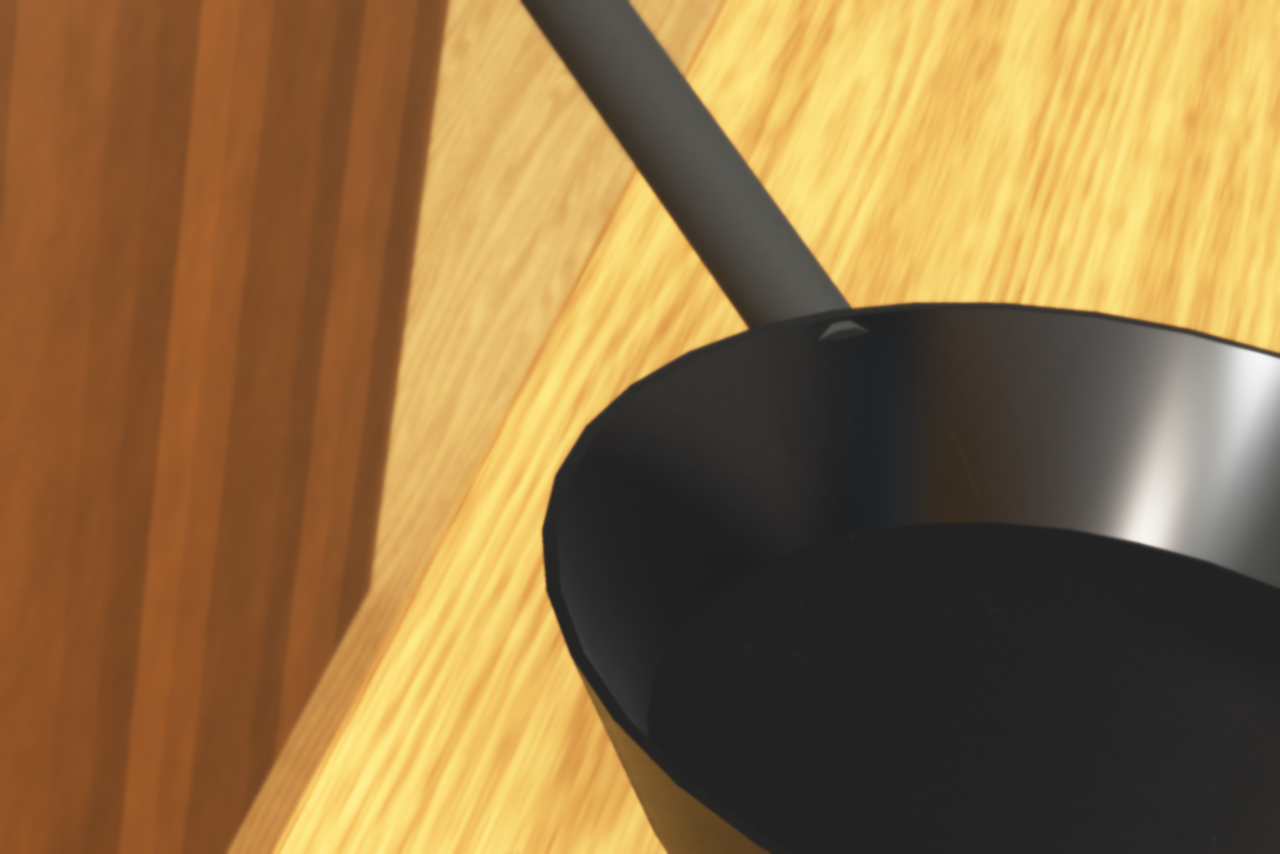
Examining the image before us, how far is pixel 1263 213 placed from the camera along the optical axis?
102.7 centimetres

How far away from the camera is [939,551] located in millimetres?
855

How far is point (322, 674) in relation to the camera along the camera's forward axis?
7.610 ft

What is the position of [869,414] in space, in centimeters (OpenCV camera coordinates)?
(5.0, -0.3, 85.8)

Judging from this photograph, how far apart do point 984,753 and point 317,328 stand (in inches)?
51.11

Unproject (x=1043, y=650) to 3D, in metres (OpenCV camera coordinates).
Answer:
(0.086, 0.047, 0.828)

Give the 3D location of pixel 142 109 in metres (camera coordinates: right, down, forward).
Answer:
(-0.206, -0.131, 1.613)

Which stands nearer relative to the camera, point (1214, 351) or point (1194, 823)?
point (1194, 823)

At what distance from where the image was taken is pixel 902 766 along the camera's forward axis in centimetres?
78.5

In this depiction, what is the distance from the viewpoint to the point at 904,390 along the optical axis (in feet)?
2.825

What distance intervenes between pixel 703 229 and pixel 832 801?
0.533 ft

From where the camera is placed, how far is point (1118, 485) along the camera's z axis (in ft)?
2.858

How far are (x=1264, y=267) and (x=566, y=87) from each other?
2053mm

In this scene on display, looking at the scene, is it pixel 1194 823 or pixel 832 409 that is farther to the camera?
pixel 832 409

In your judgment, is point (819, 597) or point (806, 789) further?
point (819, 597)

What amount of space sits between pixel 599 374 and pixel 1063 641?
137mm

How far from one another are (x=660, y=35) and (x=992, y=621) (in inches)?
91.58

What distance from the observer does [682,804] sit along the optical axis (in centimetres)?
70.6

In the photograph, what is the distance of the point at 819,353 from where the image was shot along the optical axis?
85.1 cm

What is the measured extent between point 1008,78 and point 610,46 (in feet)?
0.633

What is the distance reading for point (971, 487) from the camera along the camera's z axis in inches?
34.14
